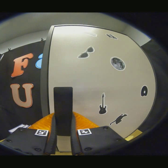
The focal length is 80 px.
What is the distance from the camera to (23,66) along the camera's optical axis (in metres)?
0.643

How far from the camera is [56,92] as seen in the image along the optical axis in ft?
0.355

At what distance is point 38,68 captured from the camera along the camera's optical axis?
2.180 ft

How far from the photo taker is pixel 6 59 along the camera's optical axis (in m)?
0.610

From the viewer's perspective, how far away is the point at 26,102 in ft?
1.996

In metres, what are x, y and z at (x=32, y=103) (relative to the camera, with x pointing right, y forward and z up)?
(-0.505, 0.616, -0.231)

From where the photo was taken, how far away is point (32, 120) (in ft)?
1.932

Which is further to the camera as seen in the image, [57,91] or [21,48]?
[21,48]

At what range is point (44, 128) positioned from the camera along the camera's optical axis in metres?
0.072

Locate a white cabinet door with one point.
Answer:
(99, 76)

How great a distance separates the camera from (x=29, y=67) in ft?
2.139

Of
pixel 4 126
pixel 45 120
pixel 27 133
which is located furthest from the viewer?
pixel 4 126

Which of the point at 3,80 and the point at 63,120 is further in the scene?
the point at 3,80

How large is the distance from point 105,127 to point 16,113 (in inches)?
39.56

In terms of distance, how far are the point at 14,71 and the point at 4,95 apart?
412mm

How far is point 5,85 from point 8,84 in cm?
6.4

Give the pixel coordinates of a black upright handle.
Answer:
(63, 98)

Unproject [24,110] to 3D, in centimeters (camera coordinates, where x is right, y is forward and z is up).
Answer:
(-61.5, 59.5, -34.1)

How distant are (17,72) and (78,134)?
0.959m
